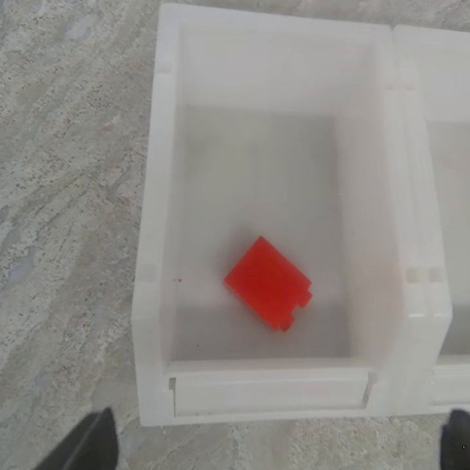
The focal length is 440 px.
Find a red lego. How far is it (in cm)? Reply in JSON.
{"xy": [268, 283], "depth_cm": 23.9}
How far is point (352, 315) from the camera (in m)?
0.25
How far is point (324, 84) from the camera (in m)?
0.26
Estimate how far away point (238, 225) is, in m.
0.26
